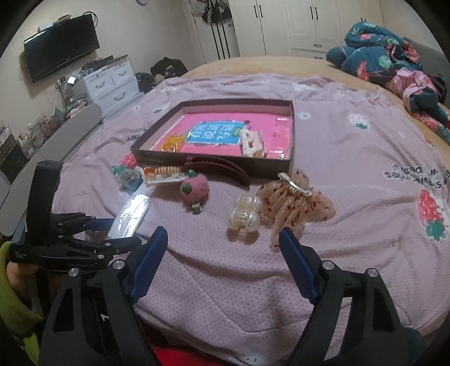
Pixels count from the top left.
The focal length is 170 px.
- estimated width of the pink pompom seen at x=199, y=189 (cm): 3.8
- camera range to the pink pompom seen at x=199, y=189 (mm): 220
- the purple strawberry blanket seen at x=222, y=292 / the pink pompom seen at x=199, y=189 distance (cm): 12.8
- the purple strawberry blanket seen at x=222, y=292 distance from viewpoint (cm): 15.0
